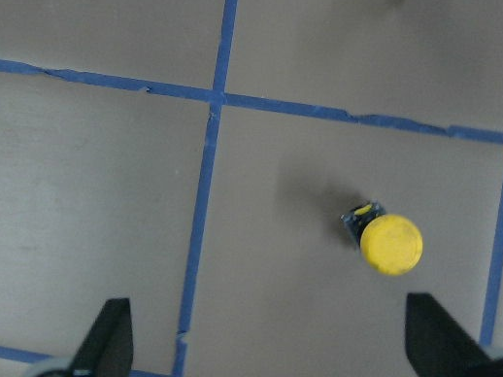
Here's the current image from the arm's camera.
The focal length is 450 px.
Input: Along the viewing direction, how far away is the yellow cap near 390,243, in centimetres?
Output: 29.0 cm
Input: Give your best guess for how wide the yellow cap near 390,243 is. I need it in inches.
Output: 1.6 in
